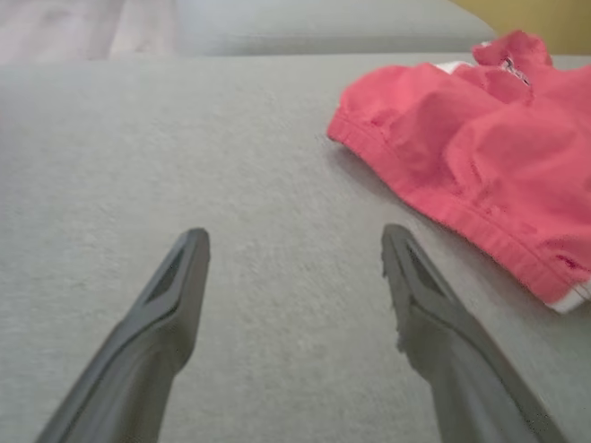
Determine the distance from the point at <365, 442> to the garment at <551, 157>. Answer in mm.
181 mm.
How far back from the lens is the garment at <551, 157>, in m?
0.24 m.
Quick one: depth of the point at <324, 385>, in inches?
8 in.
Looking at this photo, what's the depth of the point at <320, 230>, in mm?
252 mm.
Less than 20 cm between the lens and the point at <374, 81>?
No.
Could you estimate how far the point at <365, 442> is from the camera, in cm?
18 cm.
